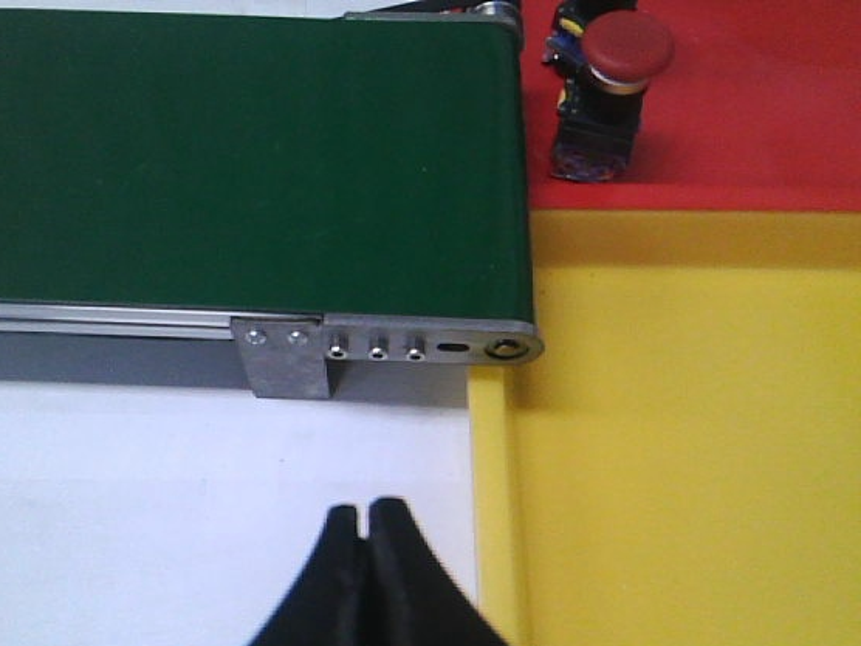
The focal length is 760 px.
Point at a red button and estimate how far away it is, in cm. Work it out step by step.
Position in the image: (629, 47)
Endpoints: (581, 47), (672, 47)
Size in pixels = 672 - 581 = 91 px
Physical size ≈ 3.7 cm
Depth = focal length * physical size / size in pixels = 760 * 3.7 / 91 = 30.9 cm
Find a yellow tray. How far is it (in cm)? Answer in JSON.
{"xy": [669, 463], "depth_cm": 32.1}
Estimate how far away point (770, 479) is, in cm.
31.6
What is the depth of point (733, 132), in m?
0.402
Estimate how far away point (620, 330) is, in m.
0.350
